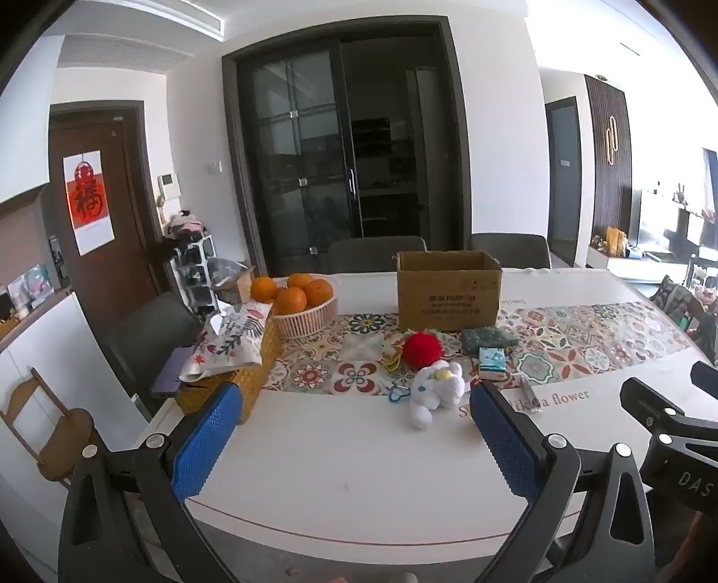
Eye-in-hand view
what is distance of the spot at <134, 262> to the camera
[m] 1.53 metres
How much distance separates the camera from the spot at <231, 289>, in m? 1.86 metres
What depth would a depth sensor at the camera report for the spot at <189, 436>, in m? 0.07 metres
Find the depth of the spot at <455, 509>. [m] 0.27 metres
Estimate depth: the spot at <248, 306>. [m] 0.52 metres
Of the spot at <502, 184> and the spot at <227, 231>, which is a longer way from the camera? the spot at <227, 231>
